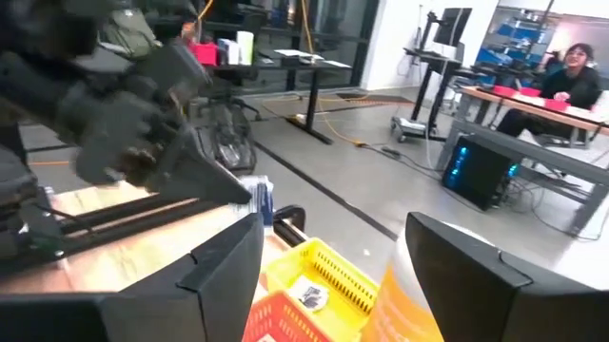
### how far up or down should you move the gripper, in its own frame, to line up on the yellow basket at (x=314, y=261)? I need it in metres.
Go 0.265 m down.

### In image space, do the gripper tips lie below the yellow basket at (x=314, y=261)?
No.

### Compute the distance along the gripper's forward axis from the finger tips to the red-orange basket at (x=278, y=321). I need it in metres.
Estimated 0.216 m.

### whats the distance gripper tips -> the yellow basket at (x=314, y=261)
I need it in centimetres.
It's 42.3 cm.

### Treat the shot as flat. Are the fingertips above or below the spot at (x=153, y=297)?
The fingertips appear above the spot at (x=153, y=297) in the shot.

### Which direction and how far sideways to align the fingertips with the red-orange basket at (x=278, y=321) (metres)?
0.054 m left.

